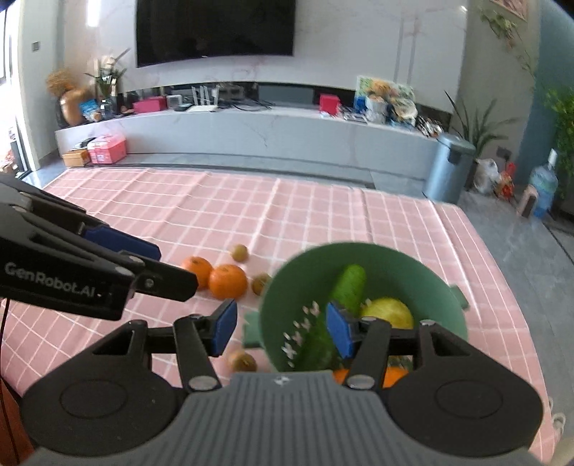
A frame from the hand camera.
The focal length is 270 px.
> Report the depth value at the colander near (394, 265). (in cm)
28.2
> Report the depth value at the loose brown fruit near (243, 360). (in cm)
23.4
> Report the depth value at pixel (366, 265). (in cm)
29.3
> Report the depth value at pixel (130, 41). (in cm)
140.4
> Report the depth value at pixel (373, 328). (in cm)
9.6
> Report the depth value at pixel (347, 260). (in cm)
29.3
